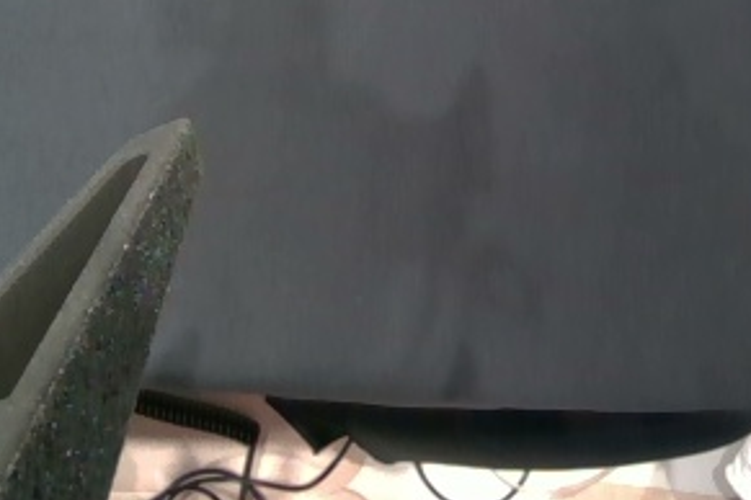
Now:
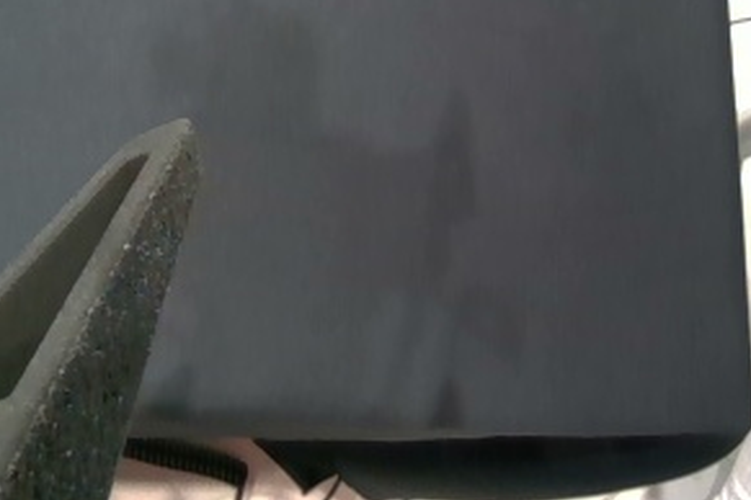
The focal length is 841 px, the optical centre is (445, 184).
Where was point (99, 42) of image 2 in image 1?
out of view
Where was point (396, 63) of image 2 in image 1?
[419, 23]
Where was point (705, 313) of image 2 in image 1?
[736, 287]
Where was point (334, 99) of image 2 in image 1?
[354, 60]
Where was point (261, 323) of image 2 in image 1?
[279, 292]
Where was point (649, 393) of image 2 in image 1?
[675, 368]
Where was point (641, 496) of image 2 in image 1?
[654, 463]
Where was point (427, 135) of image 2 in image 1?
[451, 99]
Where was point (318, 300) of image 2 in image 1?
[337, 269]
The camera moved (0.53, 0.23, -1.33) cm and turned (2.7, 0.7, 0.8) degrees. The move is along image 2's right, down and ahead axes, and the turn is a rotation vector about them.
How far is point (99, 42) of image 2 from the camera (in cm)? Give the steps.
Same point in image 1: out of view, so can't triangulate
Estimated depth ≈ 32.0 cm
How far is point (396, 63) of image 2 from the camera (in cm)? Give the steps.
Same point in image 1: (419, 23)
Lens distortion: small
With the camera's turn undone = (419, 23) rotated by (-2.7, -0.7, -0.8) degrees = (407, 64)
Parallax in x = 407 − 396 = 11 px
Pixels from centre = 407 − 445 = -38 px
Depth = (focal length × move right − pixels from centre × move ahead) / parallax = (841 × 0.53 − (-38) × (-1.33)) / 11 = (445.73 − 50.54) / 11 = 395.19 / 11 = 35.9 cm
